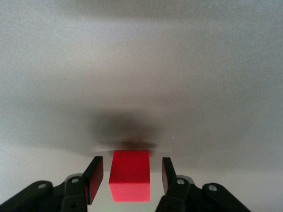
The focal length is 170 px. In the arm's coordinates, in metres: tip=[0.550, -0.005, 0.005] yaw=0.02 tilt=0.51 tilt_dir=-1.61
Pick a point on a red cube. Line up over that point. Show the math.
Red cube: pixel (129, 180)
Spot straight below the gripper: (132, 172)
Gap right in the picture ≈ 0.000 m
Gap up in the picture ≈ 0.014 m (measured parallel to the ground, though from here the point appears below the landing spot)
Picture right, in the arm's axes = (cos(yaw), sin(yaw)) = (cos(0.02), sin(0.02)) = (1.000, 0.020)
Picture up, in the arm's axes = (-sin(yaw), cos(yaw)) = (-0.020, 1.000)
Move = gap right * picture right + gap up * picture up = 0.000 * (1.000, 0.020) + 0.014 * (-0.020, 1.000) = (0.000, 0.014) m
Goal = tip + move = (0.550, -0.005) + (0.000, 0.014) = (0.550, 0.009) m
Distance to move = sqrt(0.000^2 + 0.014^2) = 0.014 m
Lined up already (within 0.02 m)? 0.014 < 0.02, so yes
